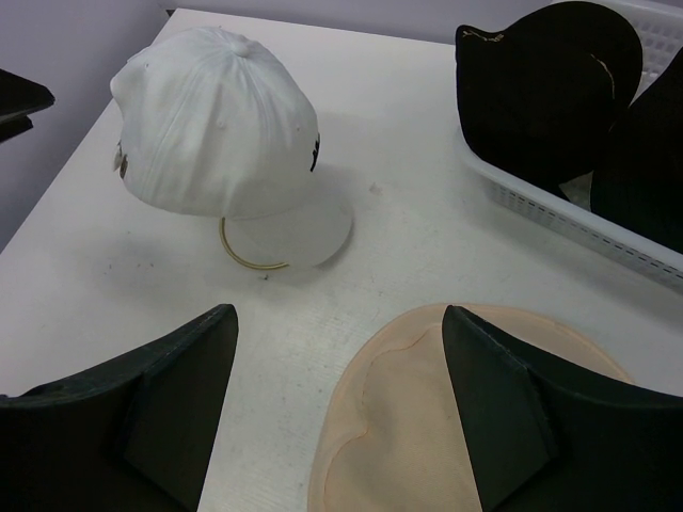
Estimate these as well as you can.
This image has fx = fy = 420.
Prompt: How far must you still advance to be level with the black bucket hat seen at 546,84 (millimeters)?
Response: 261 millimeters or so.

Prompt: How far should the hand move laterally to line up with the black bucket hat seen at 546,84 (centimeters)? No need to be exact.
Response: It comes to 18 centimeters right.

